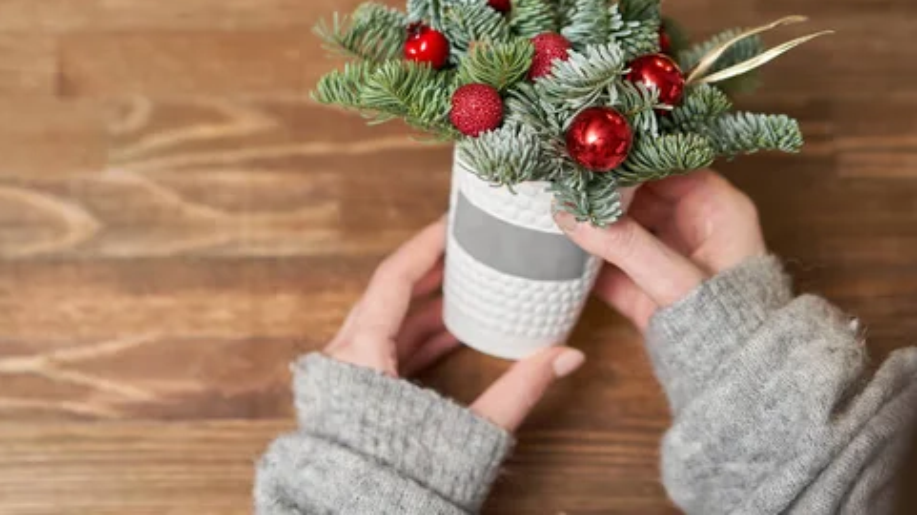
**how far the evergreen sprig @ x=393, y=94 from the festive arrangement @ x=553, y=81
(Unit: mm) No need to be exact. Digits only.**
76

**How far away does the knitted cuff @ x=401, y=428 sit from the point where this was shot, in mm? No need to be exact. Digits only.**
980

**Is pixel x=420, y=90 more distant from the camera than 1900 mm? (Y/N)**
N

